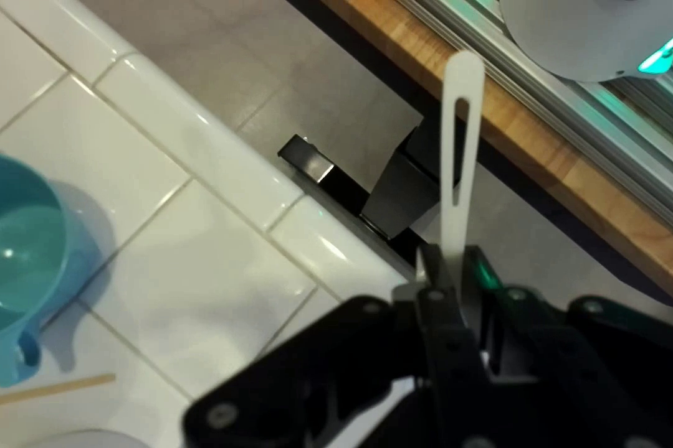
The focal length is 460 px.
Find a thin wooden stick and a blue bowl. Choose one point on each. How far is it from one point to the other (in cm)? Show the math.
Thin wooden stick: at (47, 390), depth ≈ 27.8 cm
Blue bowl: at (19, 249), depth ≈ 28.4 cm
Offset across the image ≈ 8.8 cm
Depth offset = 28.4 − 27.8 = 0.6 cm
Total distance = √(offset across the image² + depth offset²) = √(8.8² + 0.6²) = 8.8 cm
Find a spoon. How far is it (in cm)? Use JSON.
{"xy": [455, 224], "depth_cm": 16.7}
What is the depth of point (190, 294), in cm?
29.7
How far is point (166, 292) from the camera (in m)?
0.30
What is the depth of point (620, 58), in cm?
36.7
